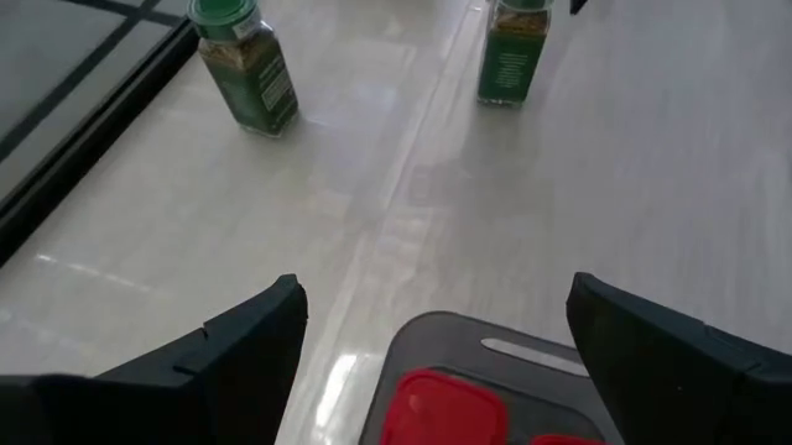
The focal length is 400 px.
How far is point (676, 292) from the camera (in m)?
0.277
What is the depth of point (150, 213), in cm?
31.7
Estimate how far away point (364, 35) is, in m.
0.408
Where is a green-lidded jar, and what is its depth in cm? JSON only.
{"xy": [240, 51], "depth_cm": 27.6}
